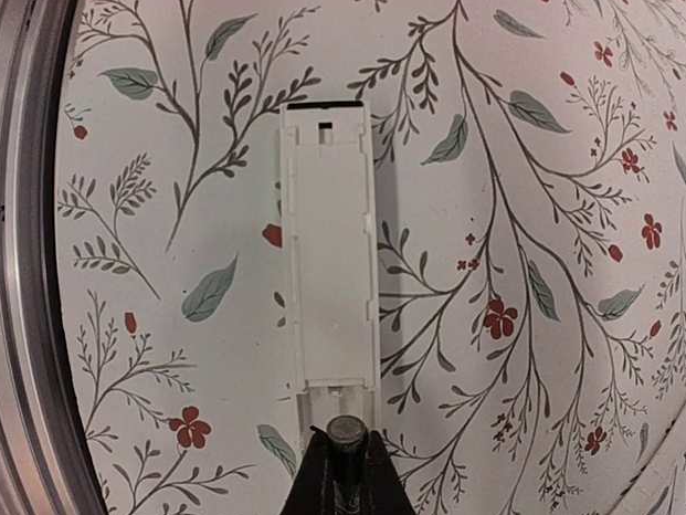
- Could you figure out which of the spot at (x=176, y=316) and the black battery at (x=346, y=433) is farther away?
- the spot at (x=176, y=316)
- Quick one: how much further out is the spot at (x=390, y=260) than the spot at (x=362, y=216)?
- 25 mm
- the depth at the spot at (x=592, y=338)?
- 139 mm
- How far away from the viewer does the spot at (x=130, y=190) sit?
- 134 mm
